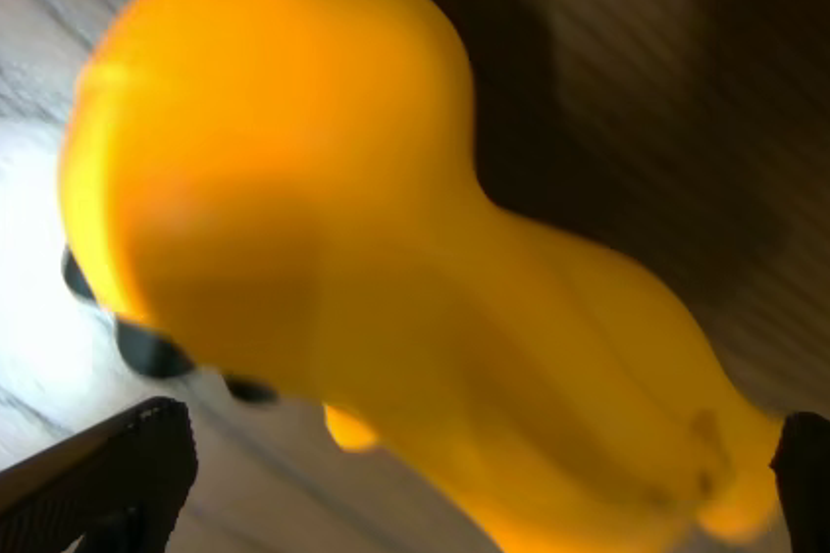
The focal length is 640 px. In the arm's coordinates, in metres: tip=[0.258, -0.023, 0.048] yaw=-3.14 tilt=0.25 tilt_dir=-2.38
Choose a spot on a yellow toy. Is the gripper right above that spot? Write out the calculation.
Yellow toy: pixel (291, 234)
Where the gripper would land: (472, 440)
Error right in the picture: about -0.025 m
Error up in the picture: about 0.034 m
Picture right, in the arm's axes = (cos(yaw), sin(yaw)) = (cos(-3.14), sin(-3.14)) = (-1.000, -0.002)
Picture up, in the arm's axes = (-sin(yaw), cos(yaw)) = (0.002, -1.000)
Move = error right * picture right + error up * picture up = -0.025 * (-1.000, -0.002) + 0.034 * (0.002, -1.000) = (0.025, -0.034) m
New position = tip + move = (0.258, -0.023) + (0.025, -0.034) = (0.283, -0.057) m
Length of the move = sqrt(0.025^2 + (-0.034)^2) = 0.042 m
Lined up (within 0.02 m)? 0.042 >= 0.02, so no
